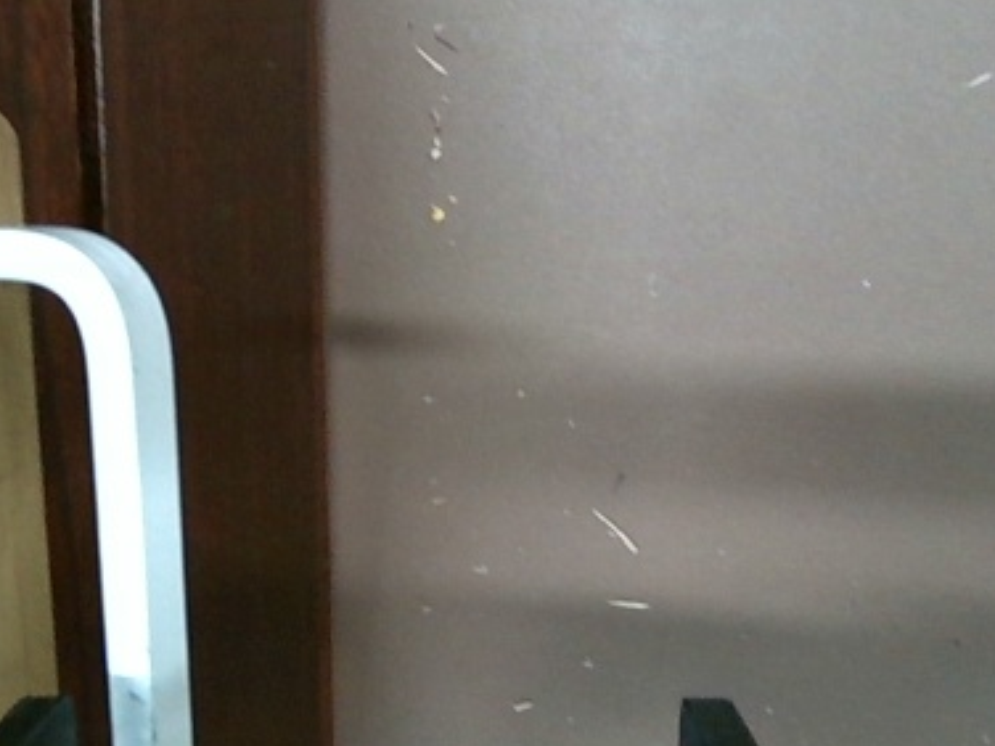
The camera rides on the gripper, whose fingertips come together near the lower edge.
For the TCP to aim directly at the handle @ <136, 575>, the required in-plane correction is 36 millimeters left and 29 millimeters up.
